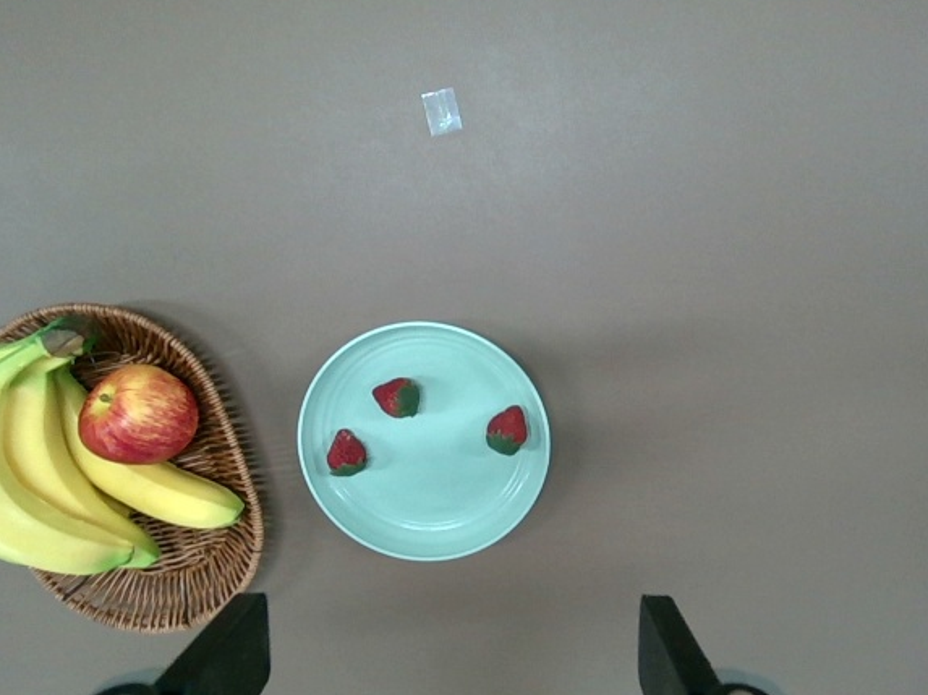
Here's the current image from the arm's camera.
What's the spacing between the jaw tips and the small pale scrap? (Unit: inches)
15.5
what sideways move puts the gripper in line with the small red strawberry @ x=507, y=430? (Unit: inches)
0.7 right
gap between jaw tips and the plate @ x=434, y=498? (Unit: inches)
14.4
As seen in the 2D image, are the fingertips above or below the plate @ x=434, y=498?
below
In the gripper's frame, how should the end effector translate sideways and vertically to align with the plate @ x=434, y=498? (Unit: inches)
1.6 left, 3.0 down
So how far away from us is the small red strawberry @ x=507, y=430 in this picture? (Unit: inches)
19.1
